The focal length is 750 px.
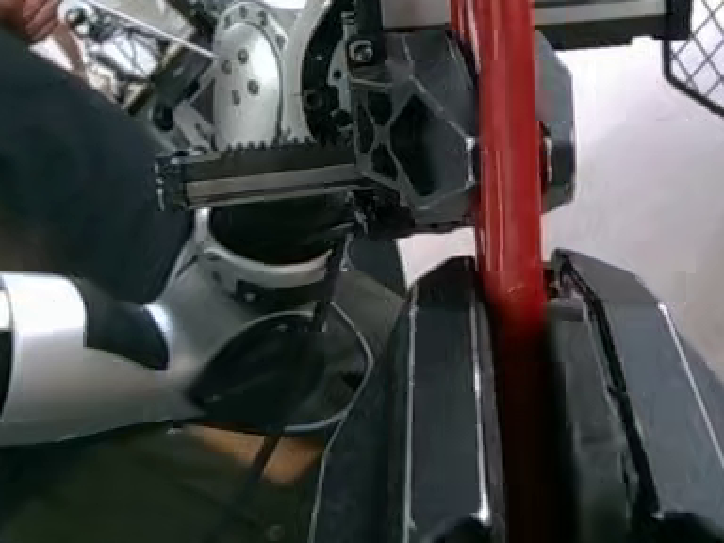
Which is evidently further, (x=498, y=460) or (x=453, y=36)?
(x=453, y=36)

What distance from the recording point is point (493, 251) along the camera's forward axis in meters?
0.08

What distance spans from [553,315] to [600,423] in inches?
0.56

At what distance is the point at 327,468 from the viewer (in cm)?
6.7

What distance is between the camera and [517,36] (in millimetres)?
73

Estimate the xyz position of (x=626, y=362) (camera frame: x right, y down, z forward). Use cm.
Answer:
(2.4, 0.8, 6.7)

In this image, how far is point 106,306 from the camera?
1.026ft

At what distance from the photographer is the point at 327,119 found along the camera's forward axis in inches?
6.27

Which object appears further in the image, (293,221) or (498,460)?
(293,221)

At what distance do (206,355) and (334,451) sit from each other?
258 millimetres

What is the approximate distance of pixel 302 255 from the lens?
305 millimetres

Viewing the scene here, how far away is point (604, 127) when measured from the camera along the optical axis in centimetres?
42.7

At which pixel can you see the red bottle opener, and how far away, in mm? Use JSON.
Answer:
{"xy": [493, 44], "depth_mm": 74}

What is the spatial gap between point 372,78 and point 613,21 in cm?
6.2

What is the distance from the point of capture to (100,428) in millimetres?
310

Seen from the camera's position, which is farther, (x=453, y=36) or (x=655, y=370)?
(x=453, y=36)

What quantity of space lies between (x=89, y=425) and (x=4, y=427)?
30mm

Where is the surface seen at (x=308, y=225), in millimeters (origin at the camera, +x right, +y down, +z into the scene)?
(-20, -18, 291)
